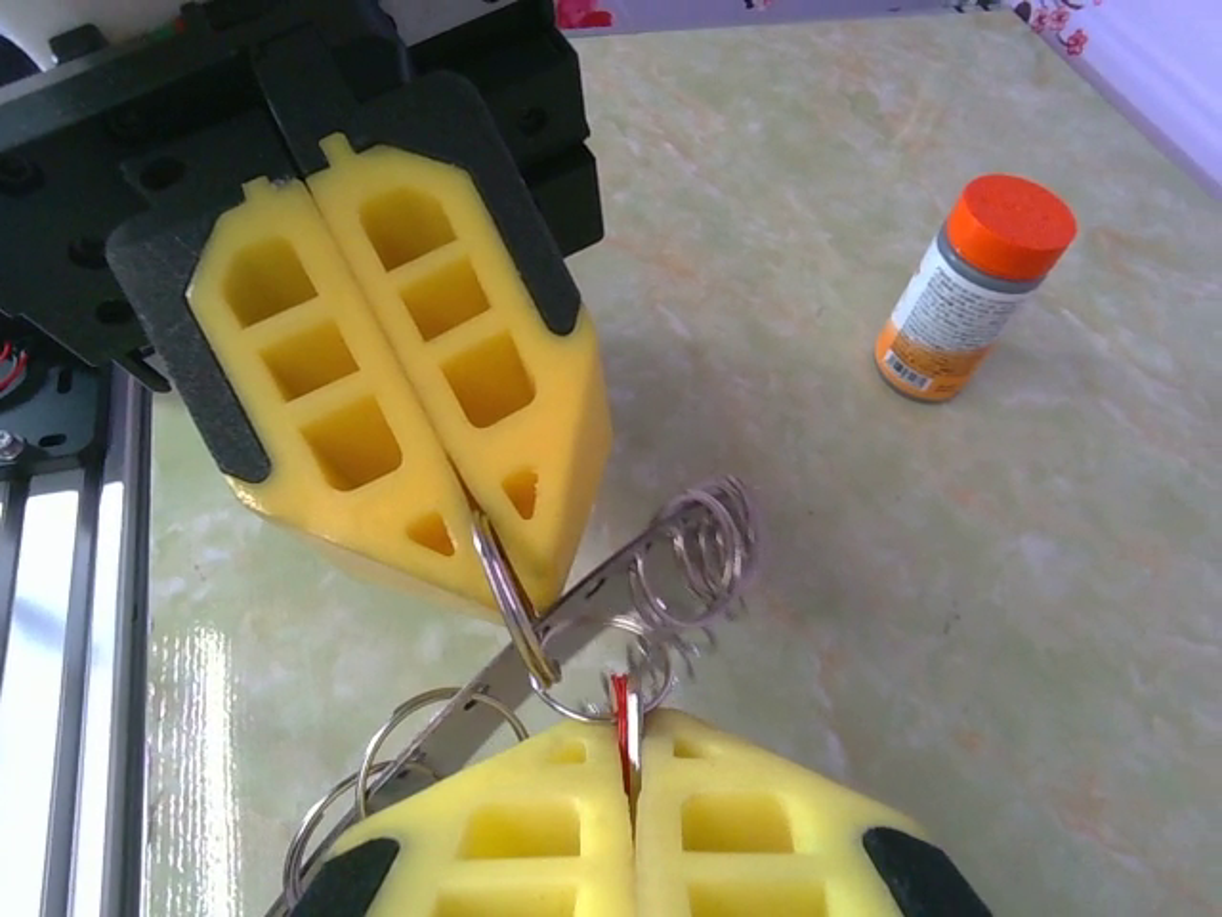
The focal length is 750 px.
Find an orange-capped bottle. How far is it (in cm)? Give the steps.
Pixel: (1007, 230)
Edge pixels: (892, 385), (1040, 185)
Apparent size = sqrt((1040 - 892)**2 + (385 - 185)**2) = 249 px
Physical size ~ 11.4 cm
Depth = focal length * physical size / apparent size = 750 * 11.4 / 249 = 34.3 cm
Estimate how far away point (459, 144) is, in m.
0.101
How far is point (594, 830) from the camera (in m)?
0.065
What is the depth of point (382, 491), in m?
0.094
